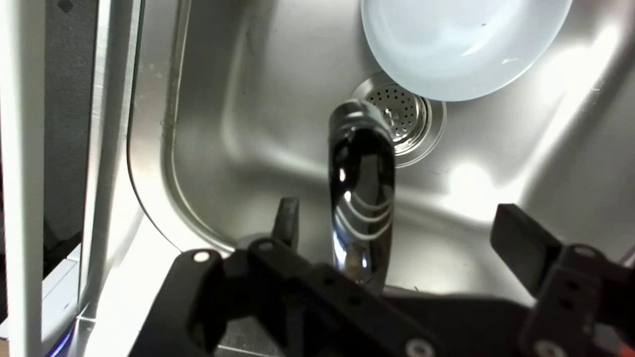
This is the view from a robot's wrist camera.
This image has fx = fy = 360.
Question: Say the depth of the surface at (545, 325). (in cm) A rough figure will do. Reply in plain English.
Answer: Looking through the camera, the surface at (545, 325) is about 8cm away.

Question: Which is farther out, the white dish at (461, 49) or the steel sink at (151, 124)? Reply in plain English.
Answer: As for the white dish at (461, 49) and the steel sink at (151, 124), the farther away is the white dish.

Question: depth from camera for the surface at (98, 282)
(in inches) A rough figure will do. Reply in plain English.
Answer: In this image, the depth of the surface at (98, 282) is roughly 14in.

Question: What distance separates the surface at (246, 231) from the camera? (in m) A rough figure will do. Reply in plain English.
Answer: Looking through the camera, the surface at (246, 231) is about 0.38m away.

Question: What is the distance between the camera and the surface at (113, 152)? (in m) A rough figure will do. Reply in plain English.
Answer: Measured from the camera, the surface at (113, 152) is 0.29m away.

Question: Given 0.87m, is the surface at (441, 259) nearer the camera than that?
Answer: yes

